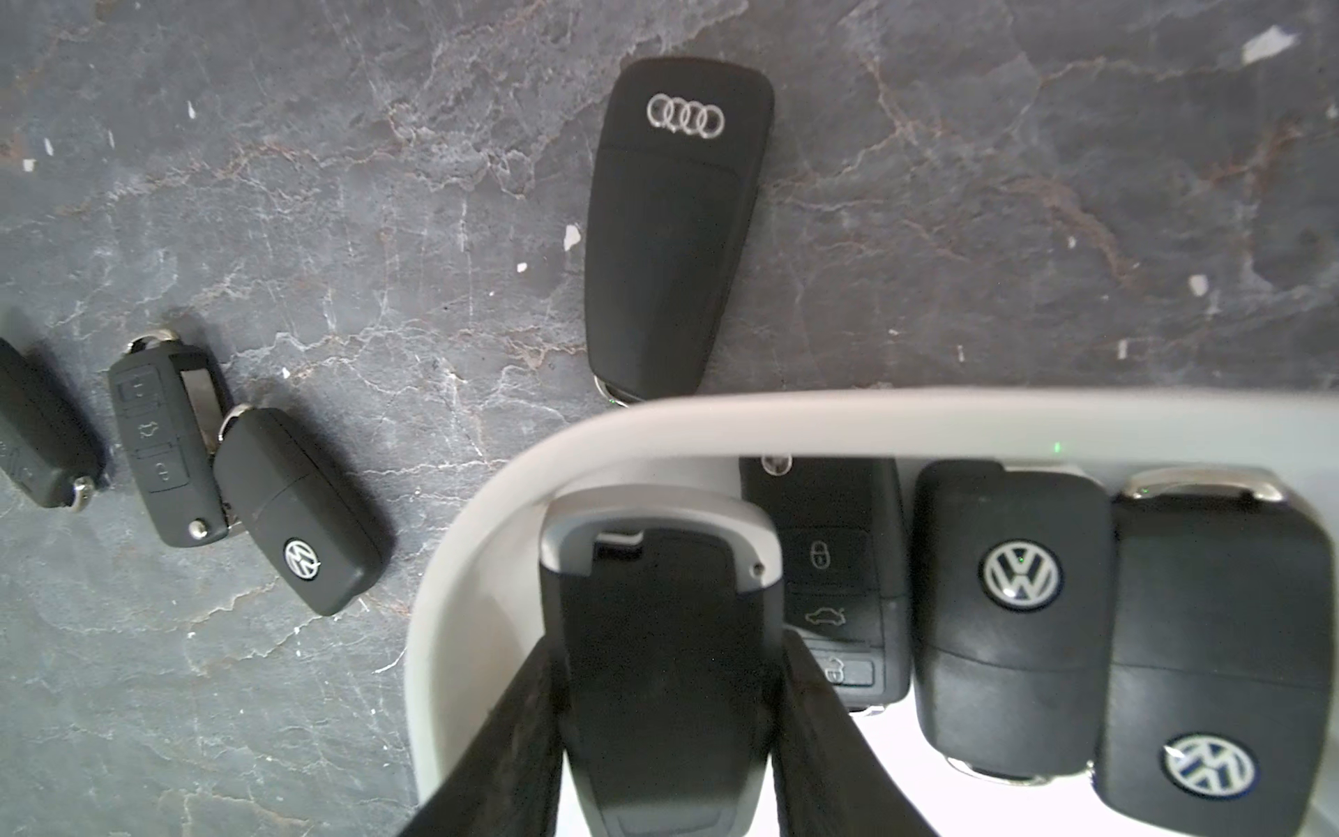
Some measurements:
**What's the grasp width for the black car key seen at x=309, y=521?
A: 5.1 cm
B: 3.4 cm**
B

**Give me the longest visible dimension of the black car key seen at x=309, y=521.
A: 6.9 cm
B: 3.5 cm**
A

**What's the depth to the long black Audi fob seen at x=690, y=109?
A: 9.1 cm
B: 36.3 cm
C: 72.8 cm
D: 18.1 cm**
A

**Please estimate how far the long black Audi fob seen at x=690, y=109 lies from the black car key seen at x=309, y=521.
A: 15.1 cm
B: 10.4 cm
C: 32.2 cm
D: 22.1 cm**
A

